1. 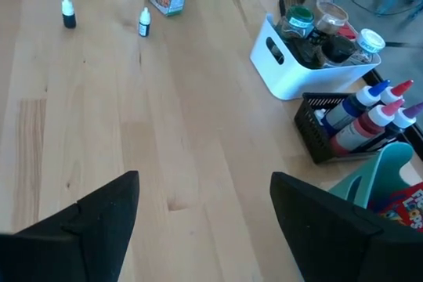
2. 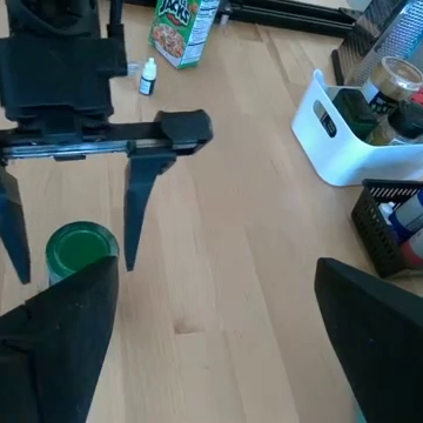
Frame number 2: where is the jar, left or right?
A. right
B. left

B

